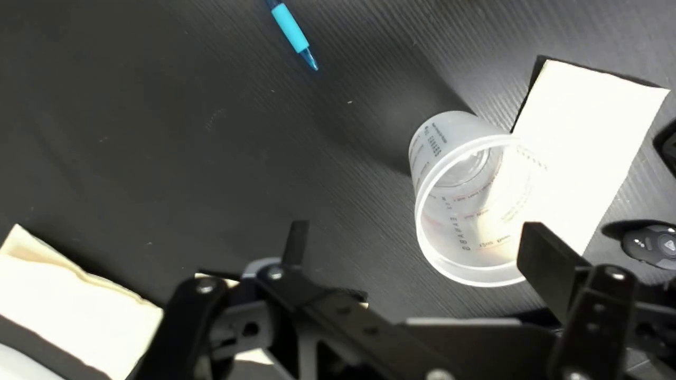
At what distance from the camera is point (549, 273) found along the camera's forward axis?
5.42 inches

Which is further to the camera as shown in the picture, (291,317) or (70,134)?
(70,134)

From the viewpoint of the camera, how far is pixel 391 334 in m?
0.08

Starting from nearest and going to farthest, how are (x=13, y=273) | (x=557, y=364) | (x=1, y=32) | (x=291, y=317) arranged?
(x=557, y=364) → (x=291, y=317) → (x=1, y=32) → (x=13, y=273)

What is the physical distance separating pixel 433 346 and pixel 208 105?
0.27 m

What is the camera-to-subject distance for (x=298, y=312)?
3.70 inches

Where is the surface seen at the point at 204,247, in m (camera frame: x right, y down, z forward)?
(-0.125, 0.052, 0.356)

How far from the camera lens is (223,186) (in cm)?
32.9

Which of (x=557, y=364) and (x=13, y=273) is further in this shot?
(x=13, y=273)

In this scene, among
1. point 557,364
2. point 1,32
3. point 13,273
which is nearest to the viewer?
point 557,364

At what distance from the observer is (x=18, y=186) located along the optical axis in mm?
329

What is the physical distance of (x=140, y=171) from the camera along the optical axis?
12.73 inches

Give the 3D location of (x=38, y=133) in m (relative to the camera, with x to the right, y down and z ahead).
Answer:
(-0.241, -0.046, 0.310)

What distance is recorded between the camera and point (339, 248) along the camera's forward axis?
35.8 centimetres

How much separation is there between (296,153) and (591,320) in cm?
25.4

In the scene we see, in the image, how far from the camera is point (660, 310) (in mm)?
110

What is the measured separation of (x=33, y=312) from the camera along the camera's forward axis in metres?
0.37

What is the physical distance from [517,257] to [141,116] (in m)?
0.28

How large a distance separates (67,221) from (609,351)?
39.8 cm

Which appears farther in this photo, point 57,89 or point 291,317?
point 57,89

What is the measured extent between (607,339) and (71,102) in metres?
0.35

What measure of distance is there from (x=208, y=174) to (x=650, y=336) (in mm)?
297

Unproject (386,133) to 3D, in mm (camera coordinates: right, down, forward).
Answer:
(37, -47, 310)
